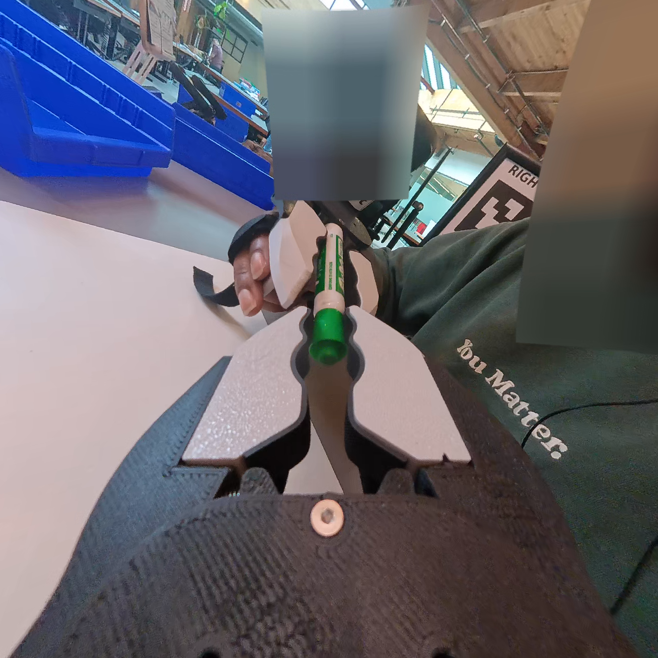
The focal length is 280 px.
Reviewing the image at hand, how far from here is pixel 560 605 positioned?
41 millimetres

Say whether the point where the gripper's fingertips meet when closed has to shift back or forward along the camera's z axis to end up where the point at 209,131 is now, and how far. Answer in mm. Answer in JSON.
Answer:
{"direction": "forward", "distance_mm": 540}

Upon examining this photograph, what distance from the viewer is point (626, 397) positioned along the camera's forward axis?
0.196m

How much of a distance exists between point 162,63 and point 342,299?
5734 mm

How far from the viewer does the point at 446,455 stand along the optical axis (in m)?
0.064

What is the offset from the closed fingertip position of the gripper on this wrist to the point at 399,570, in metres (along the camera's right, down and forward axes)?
(0.011, 0.047, -0.101)

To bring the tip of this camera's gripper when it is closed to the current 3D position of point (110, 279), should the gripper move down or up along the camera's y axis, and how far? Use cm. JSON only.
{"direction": "up", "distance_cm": 3.4}

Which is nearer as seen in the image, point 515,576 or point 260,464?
point 515,576

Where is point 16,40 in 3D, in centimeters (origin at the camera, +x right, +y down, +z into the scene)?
(-41.1, -38.0, 36.4)

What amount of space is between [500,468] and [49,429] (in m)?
0.198

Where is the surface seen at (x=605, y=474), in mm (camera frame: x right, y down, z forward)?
(179, 95, 179)

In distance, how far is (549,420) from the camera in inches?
8.52

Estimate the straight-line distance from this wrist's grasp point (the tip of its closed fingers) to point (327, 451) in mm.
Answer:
141

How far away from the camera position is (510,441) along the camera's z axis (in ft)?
0.222

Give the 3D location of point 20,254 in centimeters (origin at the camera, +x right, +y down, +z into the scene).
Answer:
(-22.9, -5.5, 20.5)

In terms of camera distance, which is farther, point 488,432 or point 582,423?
point 582,423

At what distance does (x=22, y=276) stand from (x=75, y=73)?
0.381 meters

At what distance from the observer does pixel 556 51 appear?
3.509 m

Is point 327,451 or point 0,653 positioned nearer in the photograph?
point 0,653

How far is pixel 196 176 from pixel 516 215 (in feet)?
2.445

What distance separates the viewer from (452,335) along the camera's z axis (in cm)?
32.8

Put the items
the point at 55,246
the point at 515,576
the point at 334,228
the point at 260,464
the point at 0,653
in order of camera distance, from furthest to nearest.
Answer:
the point at 55,246
the point at 334,228
the point at 0,653
the point at 260,464
the point at 515,576

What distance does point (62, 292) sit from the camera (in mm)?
201

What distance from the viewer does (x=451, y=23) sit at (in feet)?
12.426

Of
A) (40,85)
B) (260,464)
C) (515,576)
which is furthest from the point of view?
(40,85)

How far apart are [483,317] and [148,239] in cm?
38.3

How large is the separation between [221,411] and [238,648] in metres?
0.046
